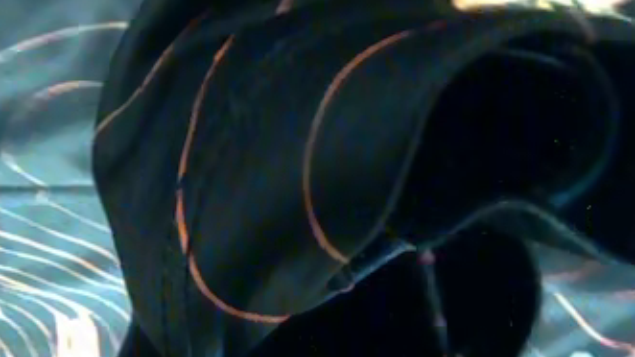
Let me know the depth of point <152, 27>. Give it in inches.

4.9

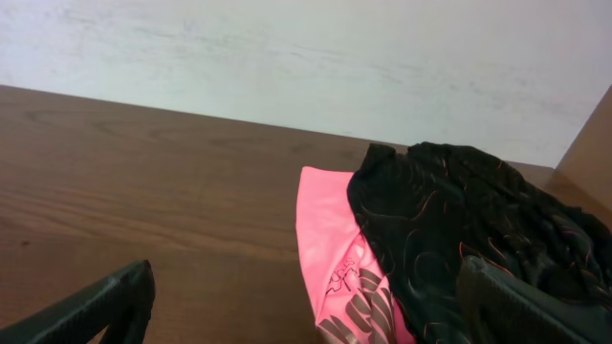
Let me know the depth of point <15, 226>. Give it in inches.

12.0

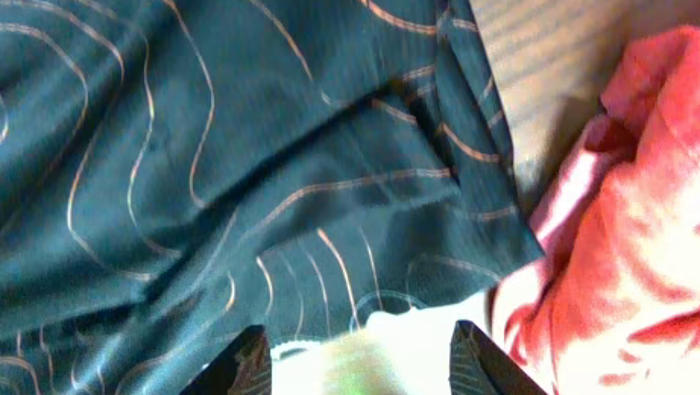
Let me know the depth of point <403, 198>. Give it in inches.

7.0

